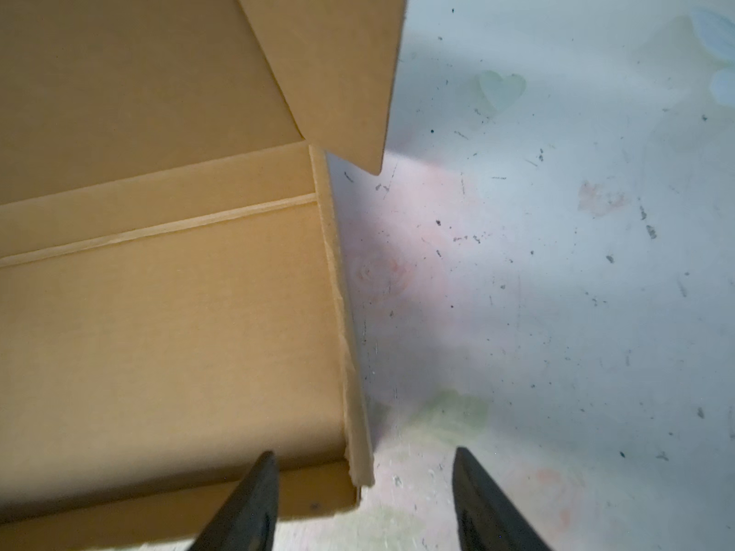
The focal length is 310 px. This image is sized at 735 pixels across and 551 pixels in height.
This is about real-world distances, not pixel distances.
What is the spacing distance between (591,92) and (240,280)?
284 mm

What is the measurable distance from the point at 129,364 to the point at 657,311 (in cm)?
33.1

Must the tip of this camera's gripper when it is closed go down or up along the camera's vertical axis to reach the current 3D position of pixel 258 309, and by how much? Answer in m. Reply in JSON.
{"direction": "up", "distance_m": 0.032}

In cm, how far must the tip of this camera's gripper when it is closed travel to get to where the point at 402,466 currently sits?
9.6

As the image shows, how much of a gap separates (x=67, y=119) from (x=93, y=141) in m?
0.014

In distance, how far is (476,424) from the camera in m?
0.179

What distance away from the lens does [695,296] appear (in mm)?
195

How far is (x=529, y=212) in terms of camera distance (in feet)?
0.700

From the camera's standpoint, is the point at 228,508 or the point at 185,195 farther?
the point at 185,195

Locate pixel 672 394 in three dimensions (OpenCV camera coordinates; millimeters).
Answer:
(174, 64, 181)

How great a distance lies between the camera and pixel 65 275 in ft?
0.688

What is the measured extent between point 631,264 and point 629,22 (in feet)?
0.620

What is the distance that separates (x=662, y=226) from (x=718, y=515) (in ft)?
0.506

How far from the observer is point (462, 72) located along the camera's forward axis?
0.247 meters

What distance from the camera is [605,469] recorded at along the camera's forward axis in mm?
172

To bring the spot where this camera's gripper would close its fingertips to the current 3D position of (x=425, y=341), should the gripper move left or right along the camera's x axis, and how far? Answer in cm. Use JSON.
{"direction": "right", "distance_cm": 3.8}

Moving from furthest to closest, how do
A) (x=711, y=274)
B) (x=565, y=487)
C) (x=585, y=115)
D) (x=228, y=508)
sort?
(x=585, y=115) → (x=711, y=274) → (x=565, y=487) → (x=228, y=508)

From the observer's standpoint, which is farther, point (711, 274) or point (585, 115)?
point (585, 115)

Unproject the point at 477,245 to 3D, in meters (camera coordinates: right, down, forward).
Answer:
(0.072, -0.018, 0.208)

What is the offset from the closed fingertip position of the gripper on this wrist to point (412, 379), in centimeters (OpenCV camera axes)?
(2.9, 0.5, 9.3)

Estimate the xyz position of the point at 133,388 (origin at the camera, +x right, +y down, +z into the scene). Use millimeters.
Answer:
(-148, 66, 188)

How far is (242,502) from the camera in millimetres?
70

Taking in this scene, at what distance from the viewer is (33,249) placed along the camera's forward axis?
207mm

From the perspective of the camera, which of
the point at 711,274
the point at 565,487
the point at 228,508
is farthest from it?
the point at 711,274

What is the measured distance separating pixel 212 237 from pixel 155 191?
0.146 ft

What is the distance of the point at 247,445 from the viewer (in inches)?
6.99
